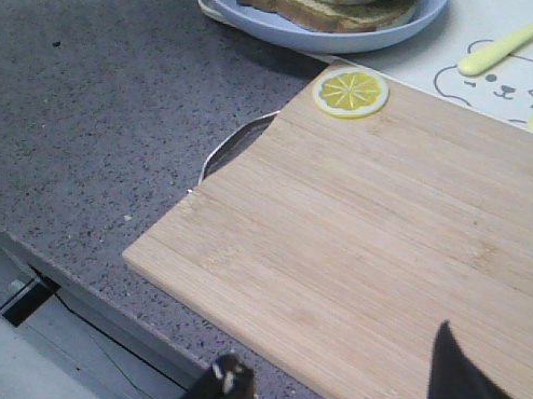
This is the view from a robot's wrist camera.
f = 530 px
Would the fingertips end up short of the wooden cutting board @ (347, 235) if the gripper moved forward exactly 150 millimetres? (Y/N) Y
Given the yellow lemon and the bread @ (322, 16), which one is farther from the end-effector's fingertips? The bread
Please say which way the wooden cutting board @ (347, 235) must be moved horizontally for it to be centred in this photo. Left
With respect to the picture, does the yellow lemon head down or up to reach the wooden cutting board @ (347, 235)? Down
